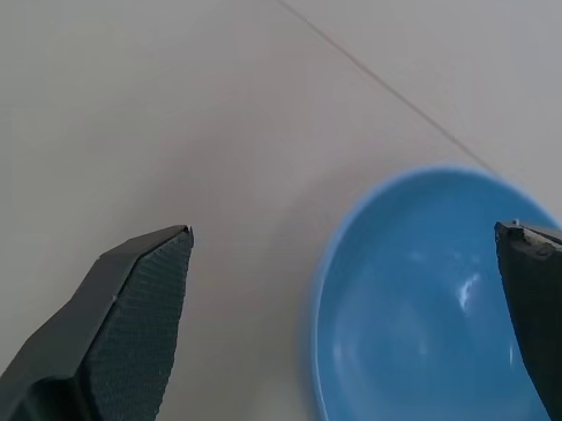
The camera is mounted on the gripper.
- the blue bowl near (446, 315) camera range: 21.5 centimetres
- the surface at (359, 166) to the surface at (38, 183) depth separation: 6.5 centimetres
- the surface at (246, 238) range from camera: 21.6 centimetres
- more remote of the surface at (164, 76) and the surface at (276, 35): the surface at (276, 35)
